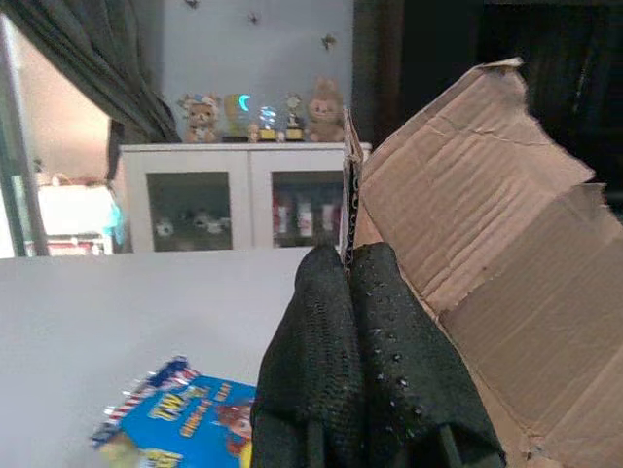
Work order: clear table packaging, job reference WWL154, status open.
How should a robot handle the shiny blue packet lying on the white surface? Grip it gently by an edge so that the packet and anything inside aren't crushed.
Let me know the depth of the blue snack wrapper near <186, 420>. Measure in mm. Roughly 257 mm
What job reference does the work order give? The job reference is WWL154.
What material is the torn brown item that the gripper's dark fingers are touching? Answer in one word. Cardboard
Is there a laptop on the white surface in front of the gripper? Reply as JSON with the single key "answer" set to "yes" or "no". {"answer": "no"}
